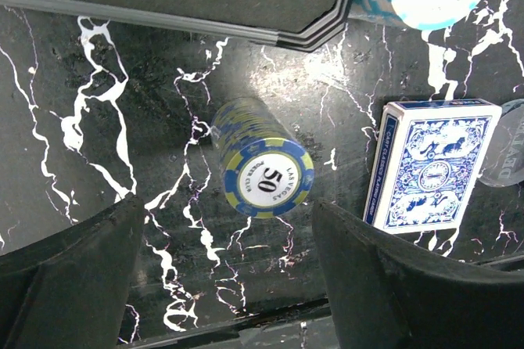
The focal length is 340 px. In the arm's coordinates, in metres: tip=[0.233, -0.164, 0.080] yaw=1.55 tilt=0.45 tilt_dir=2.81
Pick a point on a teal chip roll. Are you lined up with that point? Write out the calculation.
Teal chip roll: pixel (266, 161)
Where the gripper would land: (226, 204)
Error right in the image ≈ 0.017 m
Error up in the image ≈ 0.020 m
Image right, in the arm's axes = (cos(yaw), sin(yaw)) = (cos(1.55), sin(1.55)) = (0.021, 1.000)
Image up, in the arm's axes = (-sin(yaw), cos(yaw)) = (-1.000, 0.021)
Move = error right * image right + error up * image up = 0.017 * (0.021, 1.000) + 0.020 * (-1.000, 0.021) = (-0.020, 0.017) m
New position = tip + move = (0.233, -0.164) + (-0.020, 0.017) = (0.213, -0.147) m
Distance to move = sqrt((-0.020)^2 + 0.017^2) = 0.026 m
Lined up (within 0.02 m)? 0.026 >= 0.02, so no
